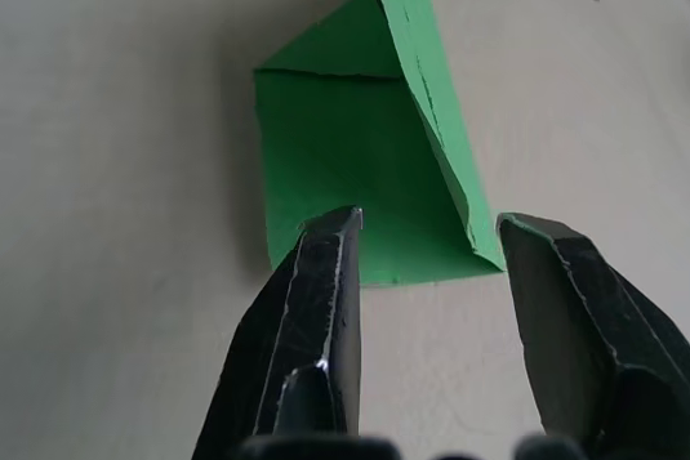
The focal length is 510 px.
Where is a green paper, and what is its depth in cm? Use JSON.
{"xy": [357, 108], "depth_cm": 16.4}
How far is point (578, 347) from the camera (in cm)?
6.6
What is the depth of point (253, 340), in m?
0.062
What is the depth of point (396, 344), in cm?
13.0
